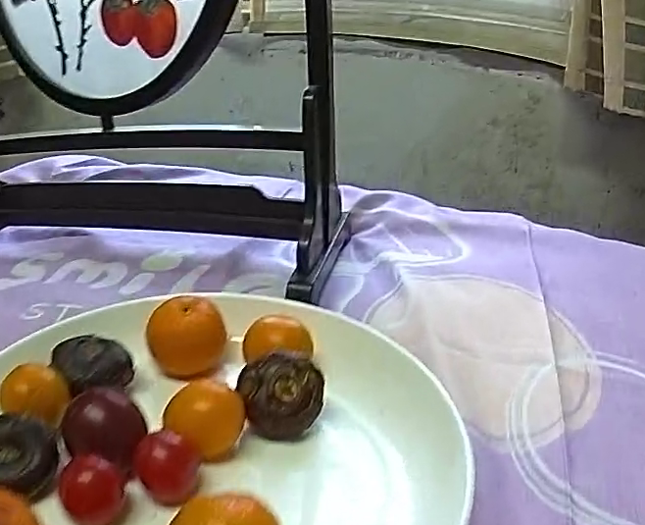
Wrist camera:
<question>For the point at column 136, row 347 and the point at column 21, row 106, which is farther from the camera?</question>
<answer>point at column 21, row 106</answer>
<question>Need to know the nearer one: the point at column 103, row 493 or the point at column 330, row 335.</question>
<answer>point at column 103, row 493</answer>
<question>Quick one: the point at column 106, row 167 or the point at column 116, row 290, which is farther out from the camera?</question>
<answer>point at column 106, row 167</answer>
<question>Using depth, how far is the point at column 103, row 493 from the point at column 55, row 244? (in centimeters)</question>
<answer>33.3</answer>
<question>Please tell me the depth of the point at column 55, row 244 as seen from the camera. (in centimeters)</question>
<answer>49.5</answer>
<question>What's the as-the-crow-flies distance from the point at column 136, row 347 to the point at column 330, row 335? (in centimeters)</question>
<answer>11.3</answer>
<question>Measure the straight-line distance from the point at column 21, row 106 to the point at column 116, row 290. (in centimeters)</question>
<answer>96.4</answer>
